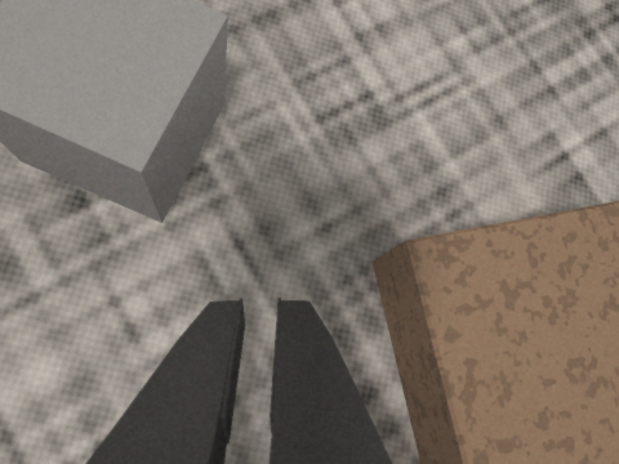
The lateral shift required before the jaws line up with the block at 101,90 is 1.1 inches to the left.
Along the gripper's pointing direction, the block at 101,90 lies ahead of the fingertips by 0.7 inches.
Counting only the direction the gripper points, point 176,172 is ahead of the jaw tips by 1.2 inches.
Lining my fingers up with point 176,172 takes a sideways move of 0.8 inches to the left.
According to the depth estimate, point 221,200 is 5.3 inches from the camera.
